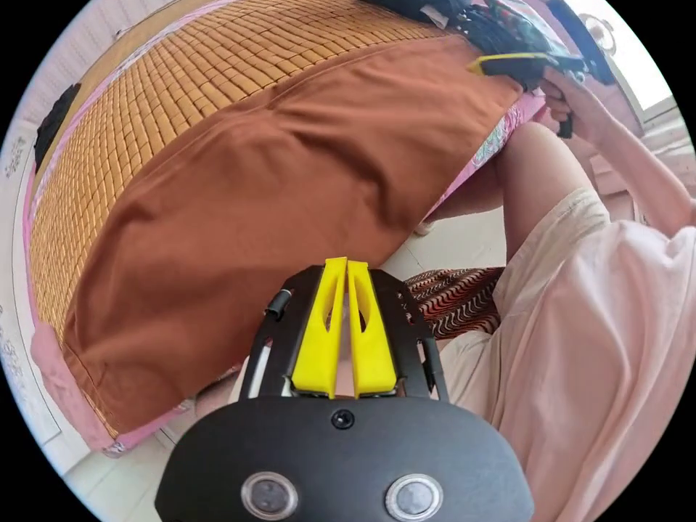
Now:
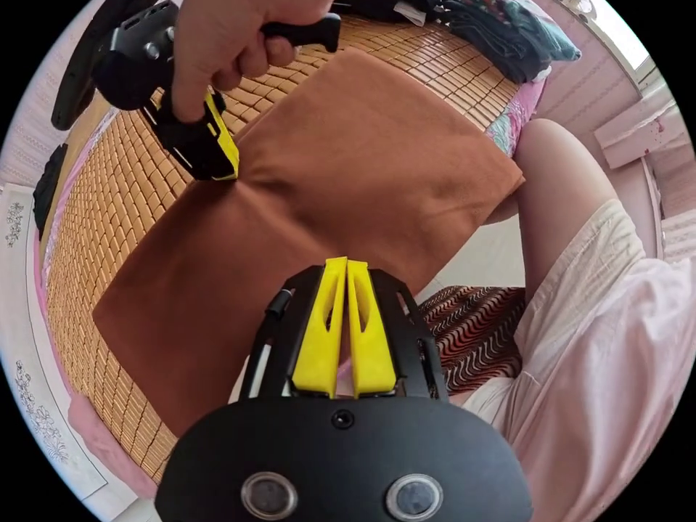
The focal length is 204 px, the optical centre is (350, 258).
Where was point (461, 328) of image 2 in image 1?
[441, 296]
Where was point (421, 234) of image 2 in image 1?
[419, 170]
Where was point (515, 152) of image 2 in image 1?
[506, 143]
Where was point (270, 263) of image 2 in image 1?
[288, 167]
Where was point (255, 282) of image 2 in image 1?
[271, 180]
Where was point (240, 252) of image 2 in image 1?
[262, 156]
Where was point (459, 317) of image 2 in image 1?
[439, 289]
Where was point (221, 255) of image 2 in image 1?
[244, 157]
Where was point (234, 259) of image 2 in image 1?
[256, 161]
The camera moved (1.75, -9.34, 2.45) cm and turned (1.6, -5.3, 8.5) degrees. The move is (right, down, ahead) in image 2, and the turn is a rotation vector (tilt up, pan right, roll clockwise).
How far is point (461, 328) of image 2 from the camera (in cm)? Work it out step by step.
Same point in image 1: (441, 296)
Lens distortion: too large to triangulate
Depth ≈ 42.5 cm
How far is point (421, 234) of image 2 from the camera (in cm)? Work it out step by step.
Same point in image 1: (419, 170)
Lens distortion: too large to triangulate
Depth ≈ 21.0 cm
